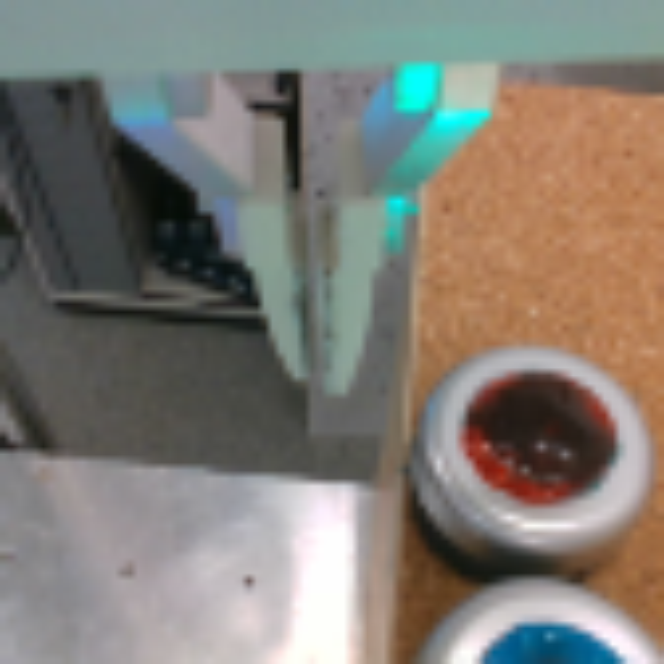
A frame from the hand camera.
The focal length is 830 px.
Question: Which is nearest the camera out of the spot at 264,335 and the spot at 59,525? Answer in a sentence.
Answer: Between the spot at 264,335 and the spot at 59,525, the one that comes first in depth is the spot at 59,525.

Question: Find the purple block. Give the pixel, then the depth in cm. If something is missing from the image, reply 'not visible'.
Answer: not visible

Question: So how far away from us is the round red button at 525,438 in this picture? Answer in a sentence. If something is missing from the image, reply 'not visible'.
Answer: From the viewpoint of this photo, the round red button at 525,438 is 23.3 centimetres away.

